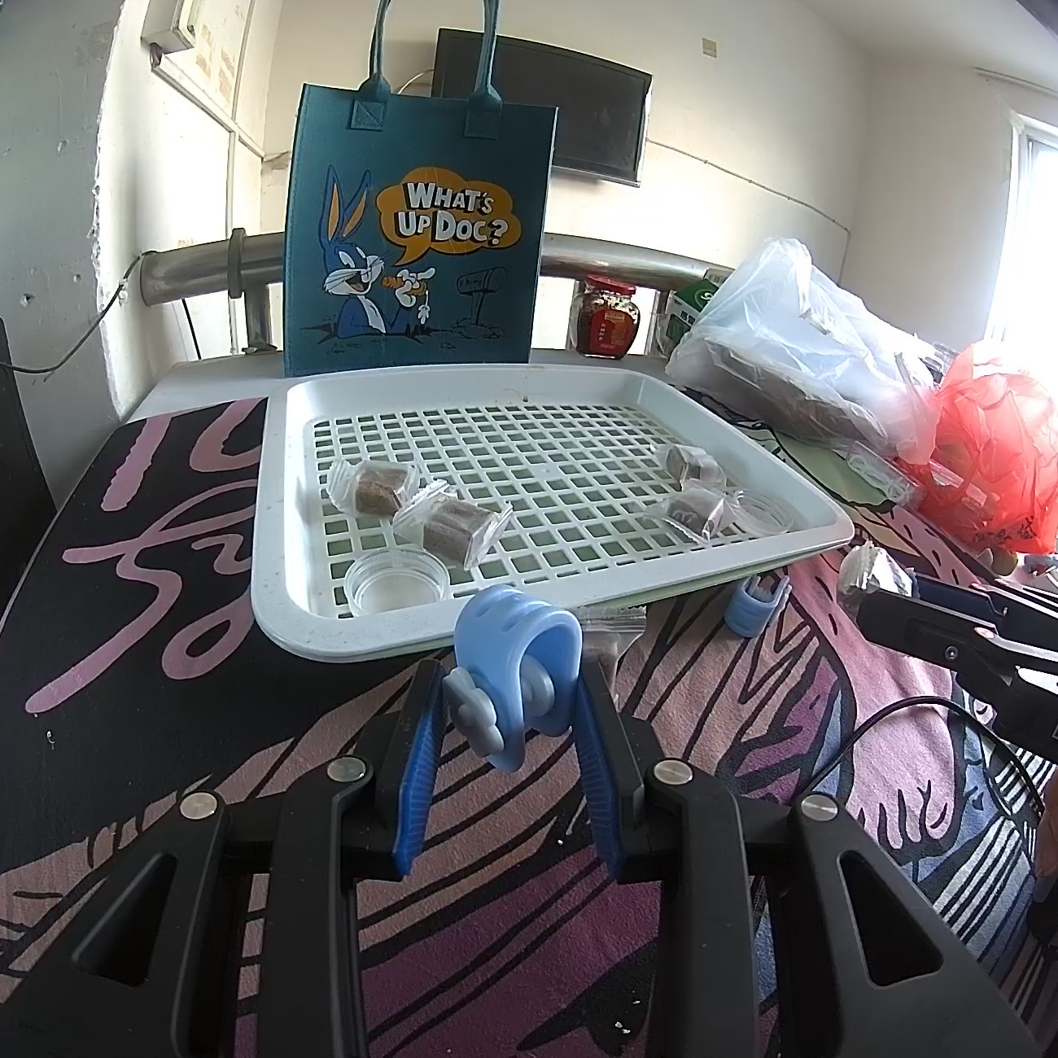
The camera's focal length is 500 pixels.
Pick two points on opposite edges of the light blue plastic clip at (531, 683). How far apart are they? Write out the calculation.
Real size ≈ 2.7 cm
Opposite edges: (454, 667), (575, 693)
Size in pixels = √((575 − 454)² + (693 − 667)²) = 124 px
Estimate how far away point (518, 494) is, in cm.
27.2
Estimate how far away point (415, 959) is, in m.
0.10
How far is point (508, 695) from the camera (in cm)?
9.8
